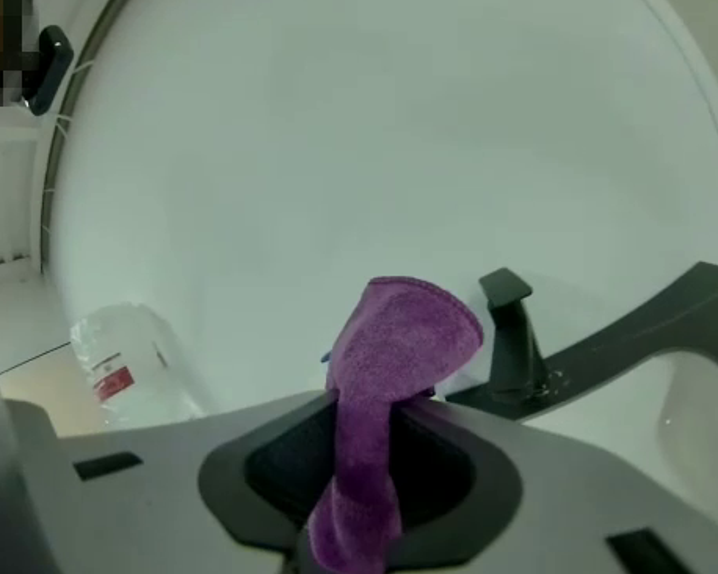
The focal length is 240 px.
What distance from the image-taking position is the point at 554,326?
12.82 inches

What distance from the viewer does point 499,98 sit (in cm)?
26.2

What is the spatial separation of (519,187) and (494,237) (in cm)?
8.5

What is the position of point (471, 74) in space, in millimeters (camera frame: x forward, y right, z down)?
(262, 172, -322)

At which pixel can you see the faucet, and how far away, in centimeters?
(510,330), 26.1 centimeters

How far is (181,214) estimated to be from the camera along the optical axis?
0.49 m

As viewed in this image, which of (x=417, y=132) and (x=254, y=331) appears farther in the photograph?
(x=254, y=331)

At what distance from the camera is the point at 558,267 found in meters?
0.30

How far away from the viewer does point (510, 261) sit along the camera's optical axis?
32.4cm

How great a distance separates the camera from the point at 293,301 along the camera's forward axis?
45.3 cm

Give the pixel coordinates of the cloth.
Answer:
[397, 347]

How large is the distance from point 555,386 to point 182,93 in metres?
0.99

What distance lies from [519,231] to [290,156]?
40.0cm

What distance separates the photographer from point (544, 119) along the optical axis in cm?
25.1

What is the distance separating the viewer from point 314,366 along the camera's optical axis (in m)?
0.48

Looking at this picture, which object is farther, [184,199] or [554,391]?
[184,199]

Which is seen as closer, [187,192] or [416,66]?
[416,66]

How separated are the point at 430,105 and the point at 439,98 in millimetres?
20

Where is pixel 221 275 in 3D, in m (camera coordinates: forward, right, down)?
(0.495, -0.312, -0.024)
